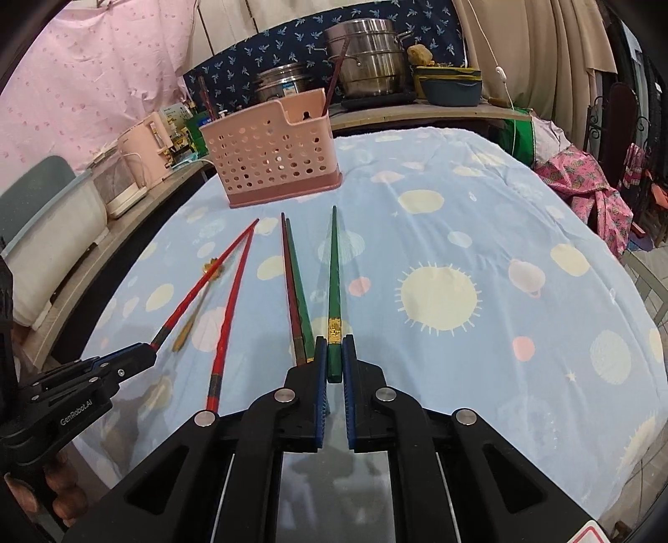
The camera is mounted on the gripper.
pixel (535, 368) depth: 124 millimeters
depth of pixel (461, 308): 171 millimeters
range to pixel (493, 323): 156 millimeters
